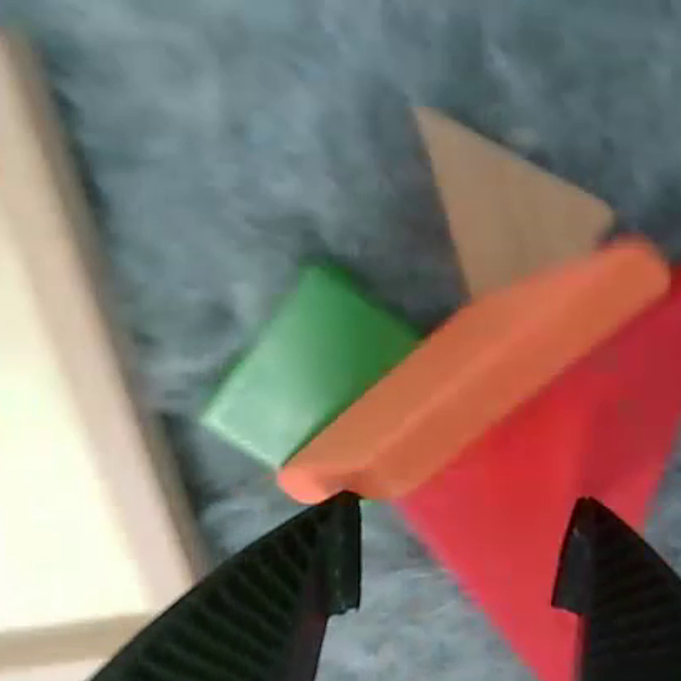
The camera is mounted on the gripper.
Turning the photo upside down by spinning it 180 degrees, on which side would the red triangle at (571, 452) appear, left or right? Answer: Left.
In a per-half count of items, which half's total, right or left, does the plain wooden triangle at (513, 207) not add to? Answer: Left.
In the camera's image, would moving the green block at (297, 368) straight to the right head it toward the red triangle at (571, 452)? Answer: Yes.
Looking at this photo, which side of the green block at (297, 368) holds the plain wooden triangle at (513, 207), right or left? Answer: Right.
